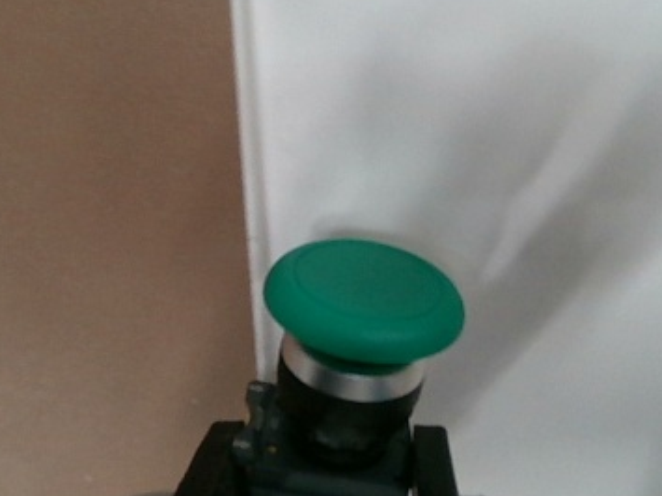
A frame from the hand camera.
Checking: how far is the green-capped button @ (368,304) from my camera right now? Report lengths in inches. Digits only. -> 5.2
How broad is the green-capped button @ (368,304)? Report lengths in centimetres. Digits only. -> 3.8
